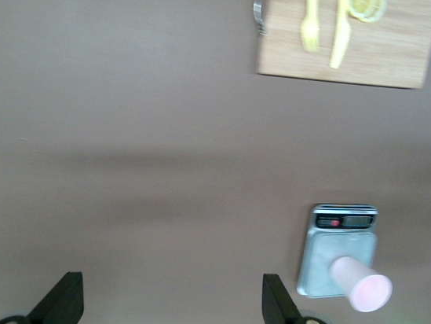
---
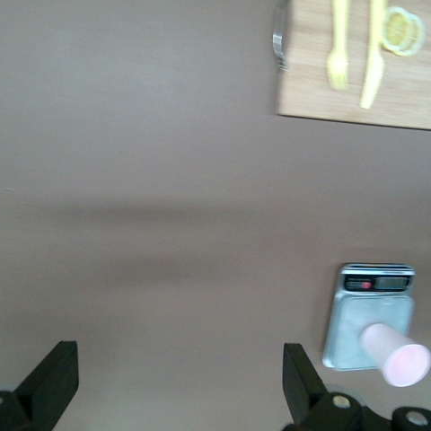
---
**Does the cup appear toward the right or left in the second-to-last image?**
Right

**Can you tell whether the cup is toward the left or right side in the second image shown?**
Right

